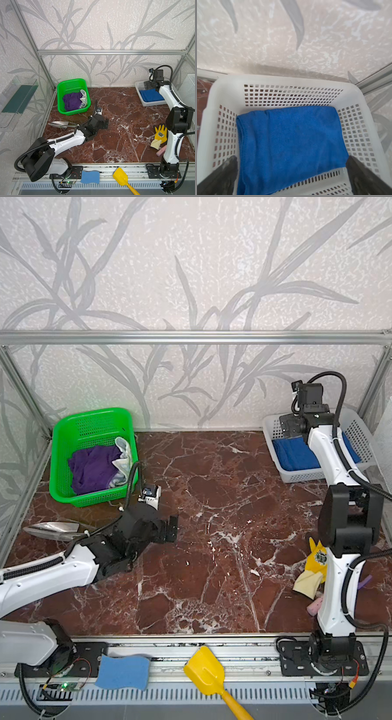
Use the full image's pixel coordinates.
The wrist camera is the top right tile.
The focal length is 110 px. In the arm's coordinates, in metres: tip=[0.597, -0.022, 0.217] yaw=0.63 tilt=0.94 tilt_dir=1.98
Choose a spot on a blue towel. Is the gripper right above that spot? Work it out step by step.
Blue towel: at (291, 134)
Going straight down, the gripper lands at: (267, 156)
Offset right in the picture ≈ 0.056 m
Offset up in the picture ≈ 0.045 m
Picture right, in the arm's axes = (cos(yaw), sin(yaw)) = (cos(0.63), sin(0.63)) = (0.808, 0.589)
Picture up, in the arm's axes = (-sin(yaw), cos(yaw)) = (-0.589, 0.808)
Move = offset right × picture right + offset up × picture up = 0.056 × (0.808, 0.589) + 0.045 × (-0.589, 0.808) = (0.019, 0.069) m
New position = tip + move = (0.597, -0.022) + (0.019, 0.069) = (0.616, 0.047) m
Distance to move = √(0.019² + 0.069²) = 0.072 m
Lined up (within 0.02 m)? 0.072 ≥ 0.02, so no
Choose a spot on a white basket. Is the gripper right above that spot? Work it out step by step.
White basket: at (291, 94)
Going straight down, the gripper lands at: (267, 156)
Offset right in the picture ≈ 0.039 m
Offset up in the picture ≈ 0.124 m
Picture right, in the arm's axes = (cos(yaw), sin(yaw)) = (cos(0.63), sin(0.63)) = (0.808, 0.589)
Picture up, in the arm's axes = (-sin(yaw), cos(yaw)) = (-0.589, 0.808)
Move = offset right × picture right + offset up × picture up = 0.039 × (0.808, 0.589) + 0.124 × (-0.589, 0.808) = (-0.042, 0.123) m
New position = tip + move = (0.597, -0.022) + (-0.042, 0.123) = (0.555, 0.101) m
Distance to move = √((-0.042)² + 0.123²) = 0.130 m
Lined up (within 0.02 m)? 0.130 ≥ 0.02, so no
